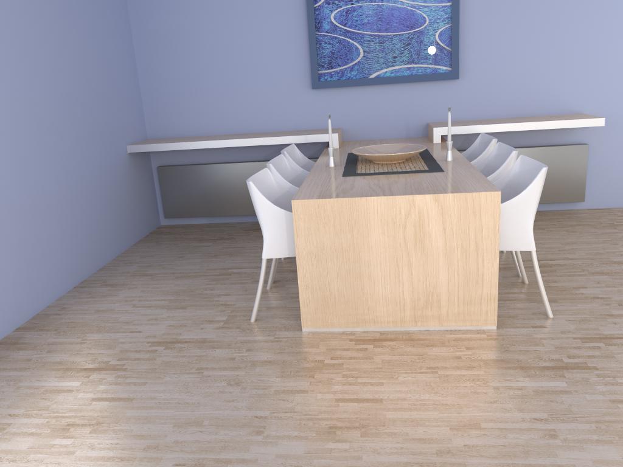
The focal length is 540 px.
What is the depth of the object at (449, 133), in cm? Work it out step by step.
Opposite edges: (449, 106), (449, 161)
True size ~ 34.8 cm
Size in pixels = 161 - 106 = 55 px
Depth = focal length * true size / size in pixels = 540 * 34.8 / 55 = 341.7 cm
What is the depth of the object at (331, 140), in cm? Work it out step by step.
Opposite edges: (330, 114), (331, 166)
True size ~ 34.4 cm
Size in pixels = sqrt((331 - 330)**2 + (166 - 114)**2) = 52 px
Depth = focal length * true size / size in pixels = 540 * 34.4 / 52 = 357.2 cm
